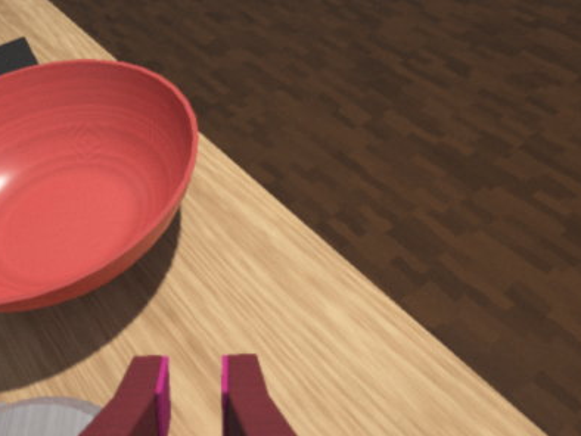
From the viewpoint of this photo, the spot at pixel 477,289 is 110 cm away.
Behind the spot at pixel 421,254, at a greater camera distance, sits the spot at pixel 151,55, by 52 cm.
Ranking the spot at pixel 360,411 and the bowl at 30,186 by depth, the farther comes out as the bowl at 30,186.
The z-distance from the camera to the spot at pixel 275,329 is 29 cm.
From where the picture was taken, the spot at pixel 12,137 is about 36 cm away.
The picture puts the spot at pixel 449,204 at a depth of 124 cm.
